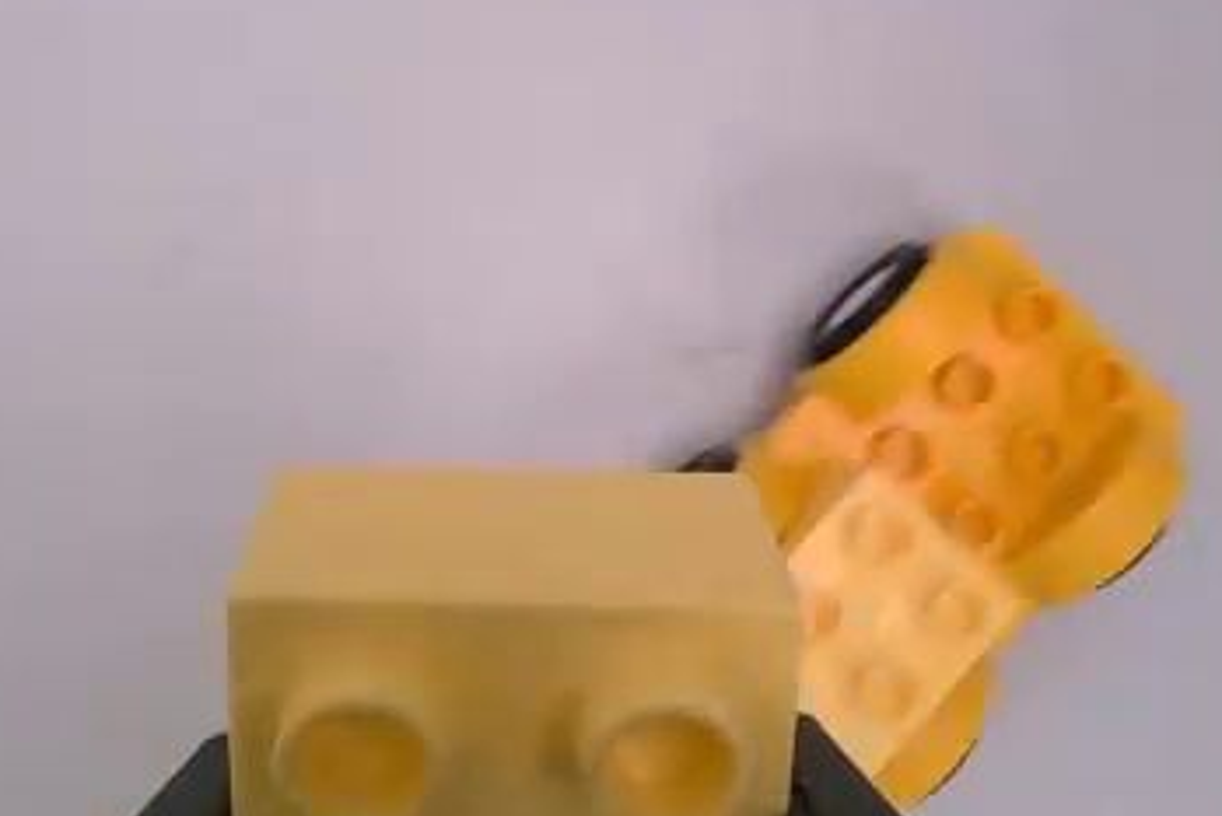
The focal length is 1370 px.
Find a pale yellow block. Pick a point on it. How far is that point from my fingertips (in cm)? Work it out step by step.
Where the fingertips would meet: pixel (516, 800), depth ≈ 9.5 cm
Pale yellow block: pixel (516, 684), depth ≈ 7.9 cm
Ahead = object depth - fingertip depth = 7.9 - 9.5 = -1.6 cm
Right of the fingertips ≈ 0.0 cm
Down from the fingertips ≈ -1.2 cm
Distance = √(ahead² + right² + down²) = √((-1.6)² + 0.0² + (-1.2)²) = 2.0 cm
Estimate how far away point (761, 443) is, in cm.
22.1
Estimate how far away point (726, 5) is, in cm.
24.8
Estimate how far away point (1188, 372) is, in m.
0.25
